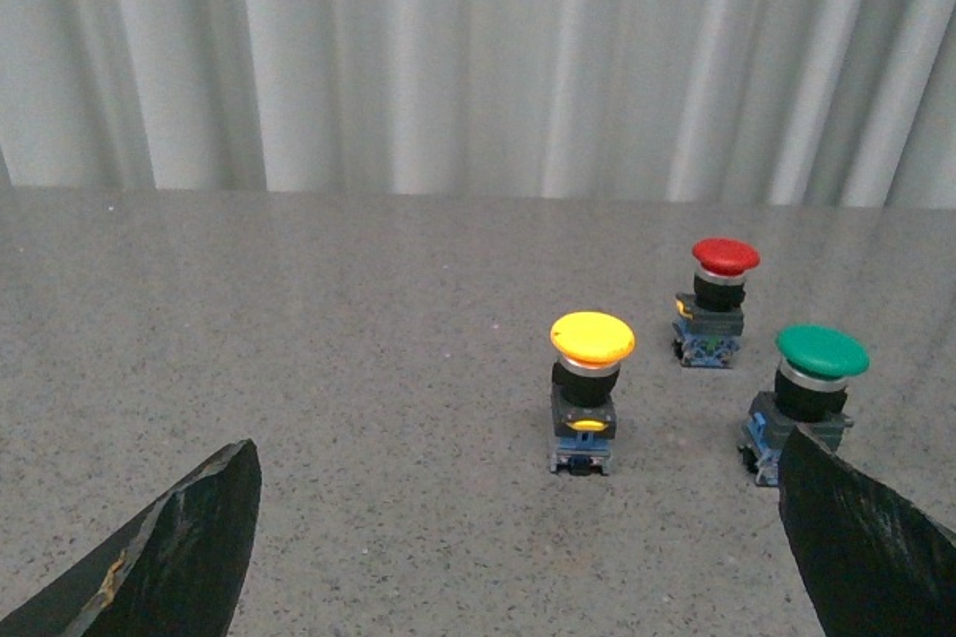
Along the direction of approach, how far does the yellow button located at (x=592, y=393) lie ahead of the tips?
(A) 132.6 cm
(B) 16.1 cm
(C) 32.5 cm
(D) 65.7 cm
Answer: B
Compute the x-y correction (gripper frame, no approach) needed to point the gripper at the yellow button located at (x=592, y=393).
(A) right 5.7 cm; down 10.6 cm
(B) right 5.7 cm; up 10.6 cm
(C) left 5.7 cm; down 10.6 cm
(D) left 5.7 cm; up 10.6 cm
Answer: A
